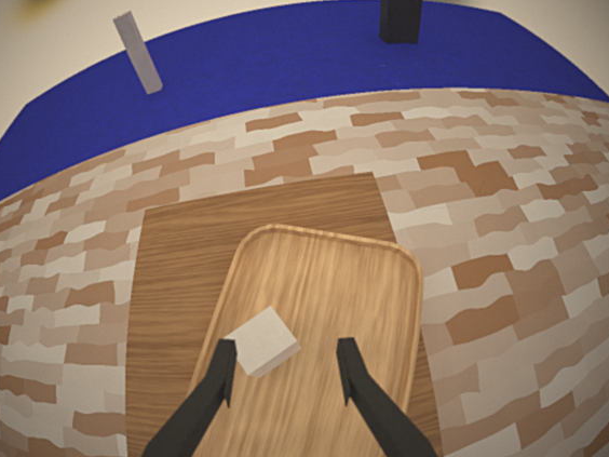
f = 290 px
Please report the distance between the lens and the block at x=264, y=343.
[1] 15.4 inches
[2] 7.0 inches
2
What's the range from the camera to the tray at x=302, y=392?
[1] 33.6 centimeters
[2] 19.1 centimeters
2
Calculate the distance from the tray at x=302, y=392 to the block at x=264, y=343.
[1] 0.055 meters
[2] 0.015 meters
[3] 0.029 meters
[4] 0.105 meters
1
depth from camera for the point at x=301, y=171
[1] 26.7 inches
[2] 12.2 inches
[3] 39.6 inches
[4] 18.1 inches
2
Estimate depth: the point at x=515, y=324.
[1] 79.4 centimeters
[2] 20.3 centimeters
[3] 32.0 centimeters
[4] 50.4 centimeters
2
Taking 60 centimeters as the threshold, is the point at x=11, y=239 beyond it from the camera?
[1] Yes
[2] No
2
